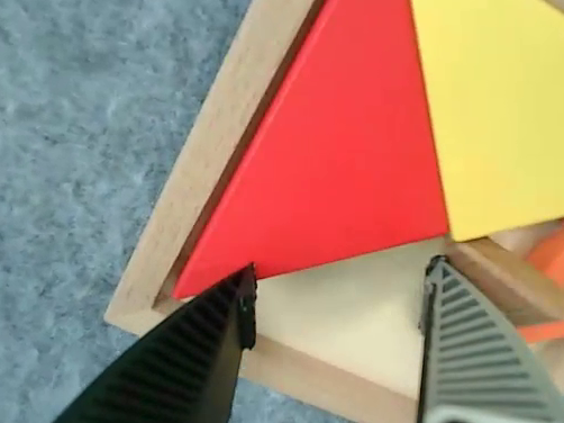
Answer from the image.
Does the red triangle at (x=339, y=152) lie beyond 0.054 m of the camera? Yes.
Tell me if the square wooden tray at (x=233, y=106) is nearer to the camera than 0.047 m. No.
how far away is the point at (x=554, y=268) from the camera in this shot 0.117 m.
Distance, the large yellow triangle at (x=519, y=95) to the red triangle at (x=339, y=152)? 0.036 m.
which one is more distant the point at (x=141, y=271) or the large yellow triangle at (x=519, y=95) The point at (x=141, y=271).
